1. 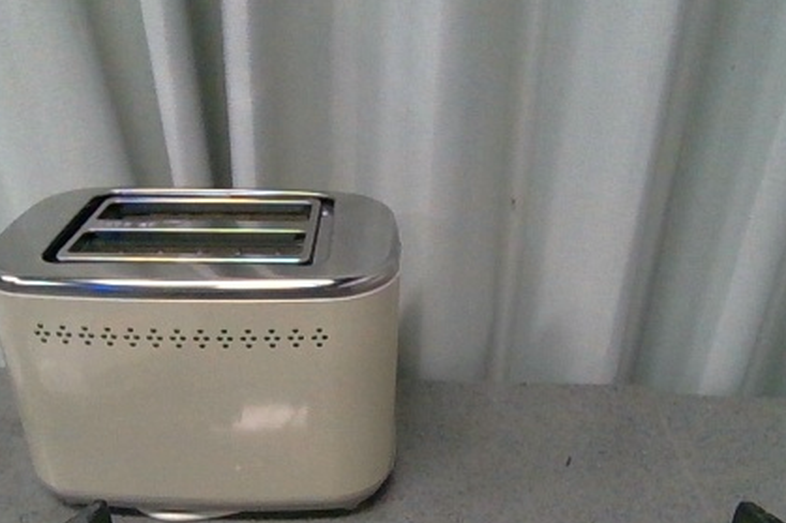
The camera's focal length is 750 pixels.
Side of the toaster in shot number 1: left.
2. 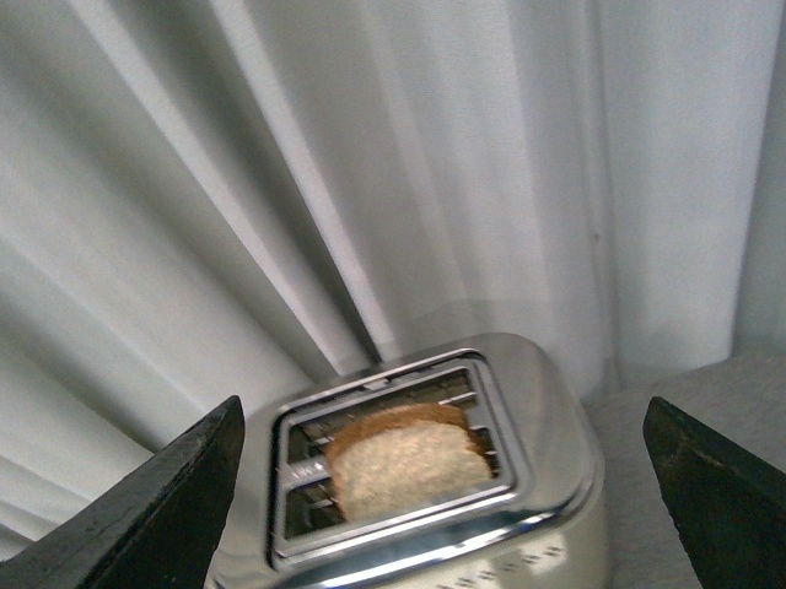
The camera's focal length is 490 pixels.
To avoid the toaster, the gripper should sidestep left.
